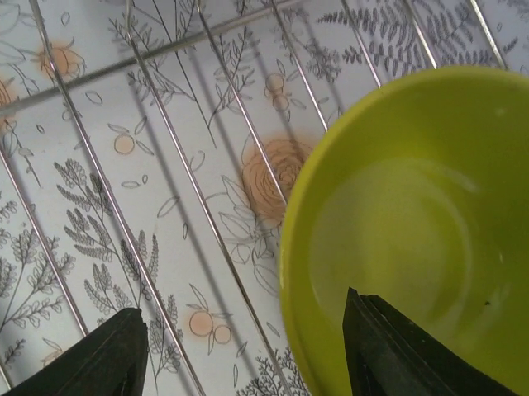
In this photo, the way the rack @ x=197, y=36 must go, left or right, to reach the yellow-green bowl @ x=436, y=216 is right.
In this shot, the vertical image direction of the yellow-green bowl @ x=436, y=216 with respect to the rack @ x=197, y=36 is down.
